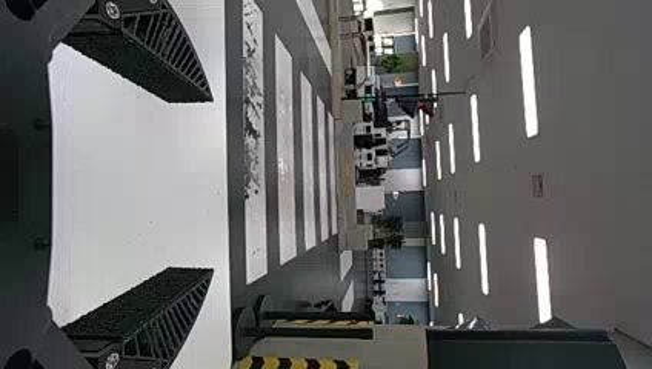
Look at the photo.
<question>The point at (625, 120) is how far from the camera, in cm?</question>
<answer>235.4 cm.</answer>
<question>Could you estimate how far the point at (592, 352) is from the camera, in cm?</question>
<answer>128.5 cm.</answer>
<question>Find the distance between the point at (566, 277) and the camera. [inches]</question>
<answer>124.9 in.</answer>
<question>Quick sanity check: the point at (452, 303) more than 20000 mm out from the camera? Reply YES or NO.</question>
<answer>NO.</answer>
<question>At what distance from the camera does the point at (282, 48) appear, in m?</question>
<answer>3.459 m.</answer>
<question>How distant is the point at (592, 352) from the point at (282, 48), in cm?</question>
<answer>336.0 cm.</answer>
